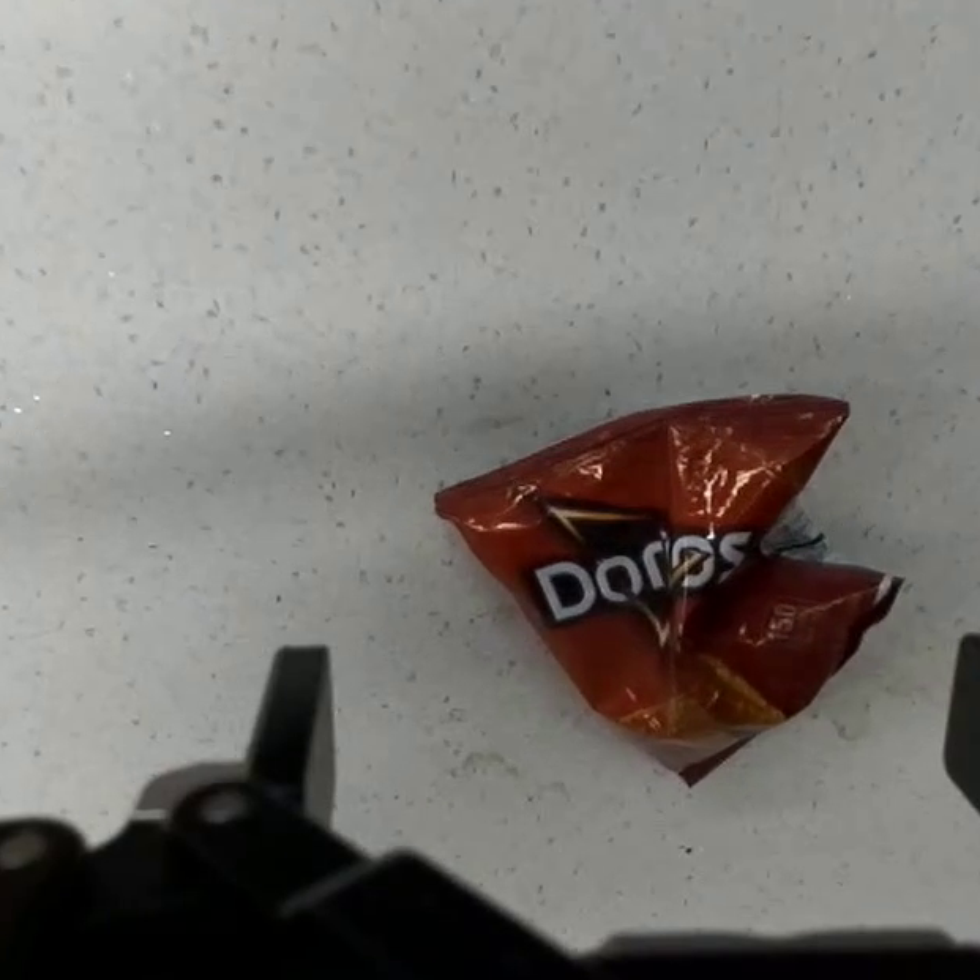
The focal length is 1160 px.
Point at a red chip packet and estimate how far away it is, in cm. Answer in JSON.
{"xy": [641, 531], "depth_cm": 34.8}
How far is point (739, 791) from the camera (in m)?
0.447
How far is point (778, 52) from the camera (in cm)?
35.1
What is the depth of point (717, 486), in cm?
34.9
